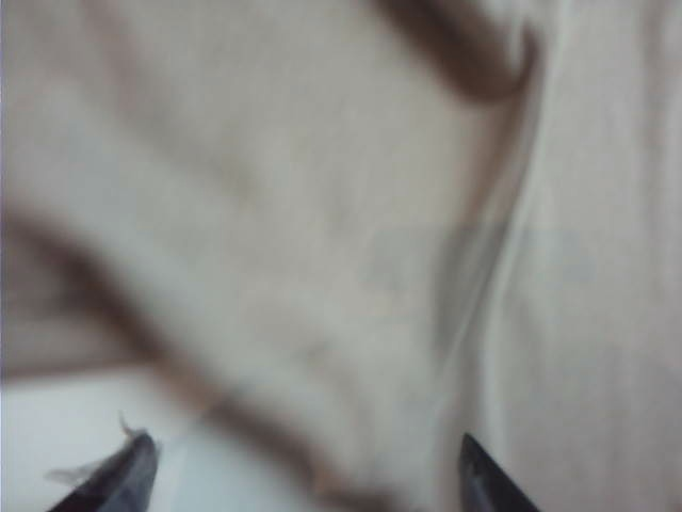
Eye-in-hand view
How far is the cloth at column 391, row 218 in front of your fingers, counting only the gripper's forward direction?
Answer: 102 millimeters
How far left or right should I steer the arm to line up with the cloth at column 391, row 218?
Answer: right: 24 millimeters
